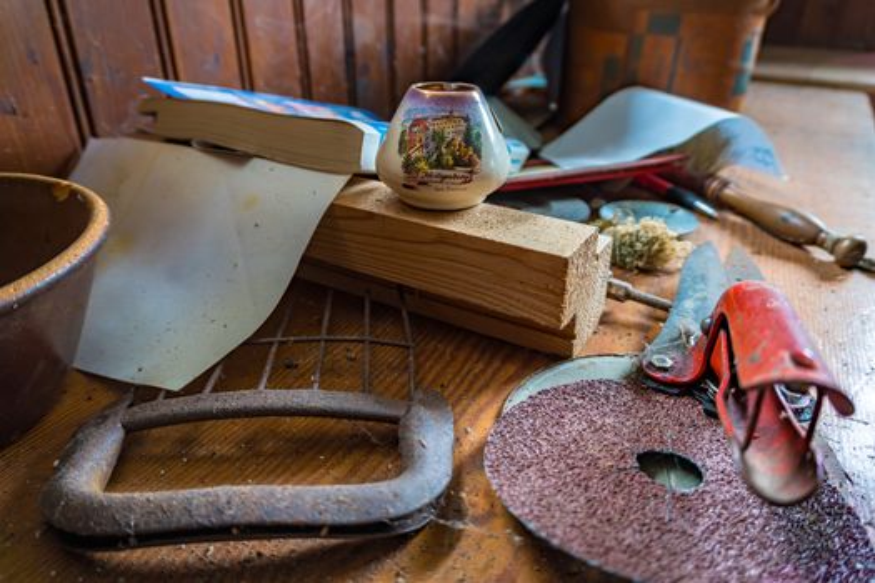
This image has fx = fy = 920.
As far as I can tell, the yellowed paper at (190, 255) is 42.6 centimeters from the camera.
Of the book cover and the wooden block at (467, 265), the camera is farther from the book cover.
From where the picture was taken, the tool with wooden grip at (784, 222) is about 51.3 centimeters away.
Of the two, the wooden plank at (475, 313) and the point at (720, 34), the one nearest the camera is the wooden plank at (475, 313).
From where the picture was taken, the point at (110, 175) is about 46.7 centimeters away.
